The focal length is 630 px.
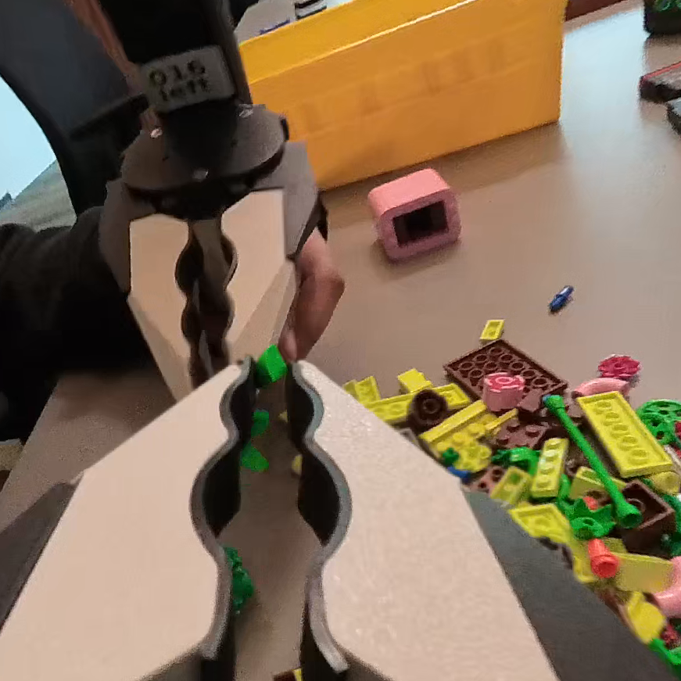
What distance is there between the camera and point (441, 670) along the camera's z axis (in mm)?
66

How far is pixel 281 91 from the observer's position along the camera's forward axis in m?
0.507

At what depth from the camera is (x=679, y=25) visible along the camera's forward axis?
0.606 metres

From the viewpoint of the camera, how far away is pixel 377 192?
0.433m

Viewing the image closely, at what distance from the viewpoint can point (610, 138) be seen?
48.1cm

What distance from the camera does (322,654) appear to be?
0.219 feet

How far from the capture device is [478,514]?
0.296 ft

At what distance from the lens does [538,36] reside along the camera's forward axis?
494 mm

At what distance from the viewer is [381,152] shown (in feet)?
1.782
